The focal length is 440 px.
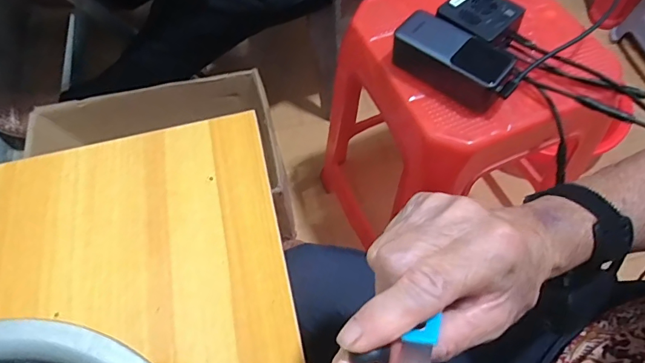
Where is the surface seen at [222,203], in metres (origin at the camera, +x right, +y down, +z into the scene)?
(-0.092, 0.020, 0.414)

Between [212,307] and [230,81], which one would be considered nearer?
[212,307]

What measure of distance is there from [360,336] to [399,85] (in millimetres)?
379

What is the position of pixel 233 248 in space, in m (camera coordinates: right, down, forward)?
(-0.076, 0.058, 0.389)

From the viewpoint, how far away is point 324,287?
450 millimetres

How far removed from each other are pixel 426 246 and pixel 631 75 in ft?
4.01

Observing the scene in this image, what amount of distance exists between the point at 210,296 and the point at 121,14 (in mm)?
1121

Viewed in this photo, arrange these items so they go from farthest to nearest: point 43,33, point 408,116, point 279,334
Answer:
point 43,33 → point 408,116 → point 279,334

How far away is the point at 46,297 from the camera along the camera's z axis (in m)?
0.38

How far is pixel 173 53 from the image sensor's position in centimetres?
84.1

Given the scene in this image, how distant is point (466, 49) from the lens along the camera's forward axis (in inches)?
18.45

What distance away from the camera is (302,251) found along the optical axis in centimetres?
48.7

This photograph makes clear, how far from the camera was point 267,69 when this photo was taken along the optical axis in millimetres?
1287

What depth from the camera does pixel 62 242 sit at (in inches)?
15.82

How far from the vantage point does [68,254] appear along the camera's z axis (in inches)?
15.47

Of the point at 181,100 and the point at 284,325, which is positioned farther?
the point at 181,100

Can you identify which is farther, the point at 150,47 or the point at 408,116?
the point at 150,47

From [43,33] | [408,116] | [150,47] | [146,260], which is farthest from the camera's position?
[43,33]

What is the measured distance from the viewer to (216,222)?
0.40m

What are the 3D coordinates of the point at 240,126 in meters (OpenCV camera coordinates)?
(-0.083, -0.056, 0.452)

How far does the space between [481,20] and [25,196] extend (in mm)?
505

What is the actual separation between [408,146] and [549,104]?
16.5 centimetres

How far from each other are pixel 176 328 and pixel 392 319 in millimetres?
230
